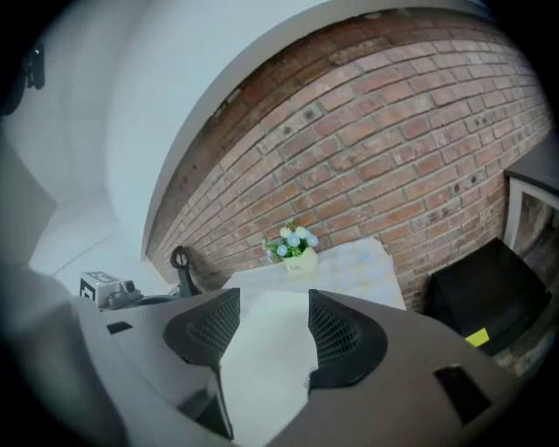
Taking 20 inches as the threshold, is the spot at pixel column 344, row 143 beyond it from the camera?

Nope

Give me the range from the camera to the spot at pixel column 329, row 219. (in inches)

Approximately 17.7 inches

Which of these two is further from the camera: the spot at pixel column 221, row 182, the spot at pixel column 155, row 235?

The spot at pixel column 155, row 235

